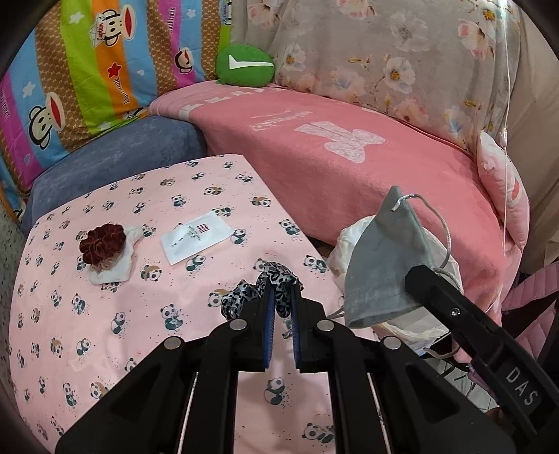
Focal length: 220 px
**What depth does the camera see the white cloth at <115, 269> at in metres?**
0.237 meters

**From the camera, how far is the white packet at <196, 240> in metres?**
0.296 meters

**Depth estimate for the leopard-print scrunchie at <275, 279>, please. [metres]**
0.122 meters

**Which sits in front relative to the camera, the dark red scrunchie at <103, 240> or pixel <375, 80>?**
The dark red scrunchie at <103, 240>

**Checking: how far is pixel <317, 174> from my camera right now in metres?**
0.489 meters

**Need depth of pixel <280, 391> from the camera. [metres]**
0.181 meters

**Please tell me the depth of pixel <456, 213> as seen from the camera. [metres]**
0.387 meters

**distance from camera to pixel <124, 292> in metres?**
0.230 meters

